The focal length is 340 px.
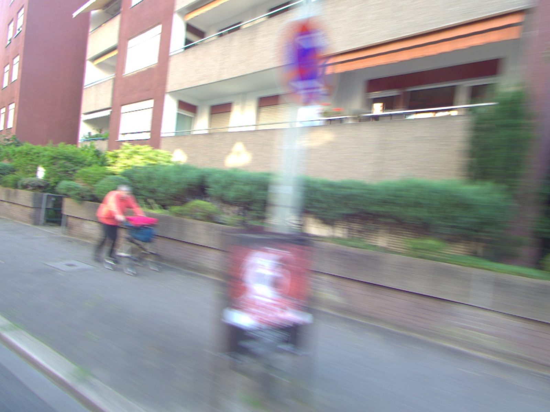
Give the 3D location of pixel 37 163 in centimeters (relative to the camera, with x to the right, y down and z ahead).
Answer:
(-729, -124, 1091)

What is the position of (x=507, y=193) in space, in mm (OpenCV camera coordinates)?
(3206, -163, 4511)

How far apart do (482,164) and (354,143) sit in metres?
2.68

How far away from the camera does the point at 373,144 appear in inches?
251

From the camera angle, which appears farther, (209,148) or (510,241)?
(209,148)

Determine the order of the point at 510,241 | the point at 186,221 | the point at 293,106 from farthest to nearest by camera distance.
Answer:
the point at 186,221
the point at 510,241
the point at 293,106

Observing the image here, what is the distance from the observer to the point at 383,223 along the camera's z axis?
4.43 meters

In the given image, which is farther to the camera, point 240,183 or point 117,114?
point 117,114

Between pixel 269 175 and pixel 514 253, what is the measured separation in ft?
14.0

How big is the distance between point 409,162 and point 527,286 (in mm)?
2991

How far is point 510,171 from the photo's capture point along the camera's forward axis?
4.49m

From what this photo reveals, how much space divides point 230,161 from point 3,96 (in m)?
22.6

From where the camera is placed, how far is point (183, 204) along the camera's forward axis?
723 centimetres

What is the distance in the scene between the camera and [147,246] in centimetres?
597

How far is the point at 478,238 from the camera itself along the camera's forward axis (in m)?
4.34

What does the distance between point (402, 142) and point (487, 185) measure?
6.49ft

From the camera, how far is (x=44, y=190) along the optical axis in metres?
10.4

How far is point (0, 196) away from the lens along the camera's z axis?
11.1 metres

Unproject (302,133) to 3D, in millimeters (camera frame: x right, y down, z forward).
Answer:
(203, -508, 2461)

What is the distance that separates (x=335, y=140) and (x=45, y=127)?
21.0 metres

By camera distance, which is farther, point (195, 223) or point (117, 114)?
point (117, 114)

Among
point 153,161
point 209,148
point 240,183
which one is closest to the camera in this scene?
point 240,183

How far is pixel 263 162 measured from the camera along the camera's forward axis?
8.52 meters
